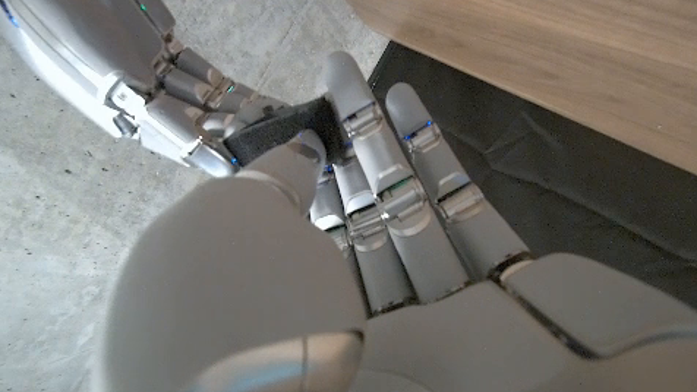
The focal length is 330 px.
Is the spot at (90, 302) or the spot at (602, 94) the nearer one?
The spot at (602, 94).

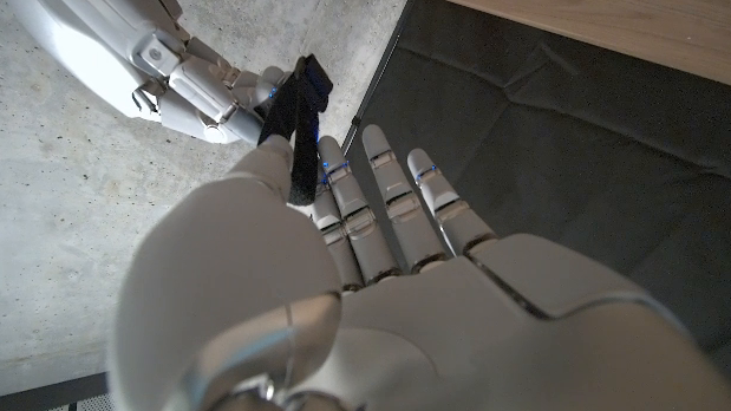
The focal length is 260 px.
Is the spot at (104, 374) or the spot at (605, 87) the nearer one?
The spot at (605, 87).

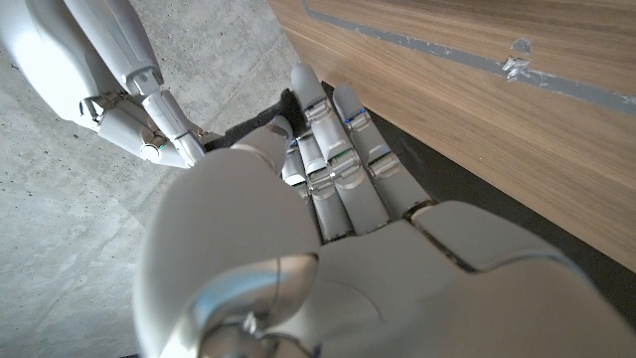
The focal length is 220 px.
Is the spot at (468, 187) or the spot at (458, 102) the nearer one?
The spot at (458, 102).

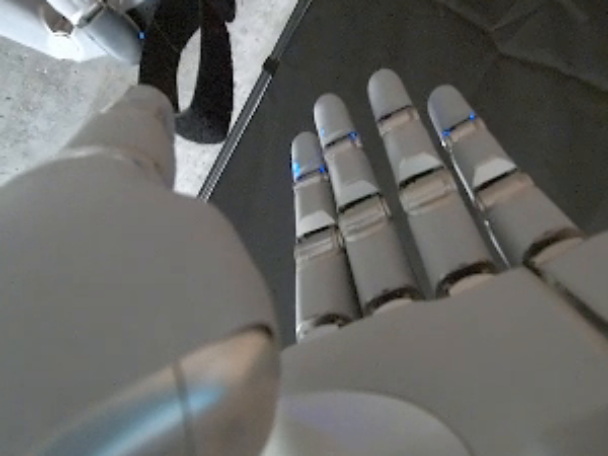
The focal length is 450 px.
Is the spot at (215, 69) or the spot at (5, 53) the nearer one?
The spot at (215, 69).

